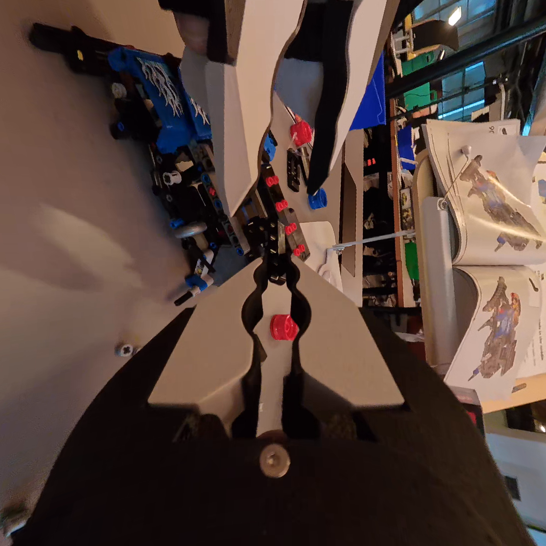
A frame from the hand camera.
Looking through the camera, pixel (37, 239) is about 13.5 cm away.
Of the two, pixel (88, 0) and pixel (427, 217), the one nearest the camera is pixel (88, 0).
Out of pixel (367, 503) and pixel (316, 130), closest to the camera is pixel (367, 503).
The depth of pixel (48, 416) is 12.9 cm.
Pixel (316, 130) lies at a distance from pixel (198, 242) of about 10.8 cm.
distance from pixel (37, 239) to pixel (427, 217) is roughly 35.7 cm
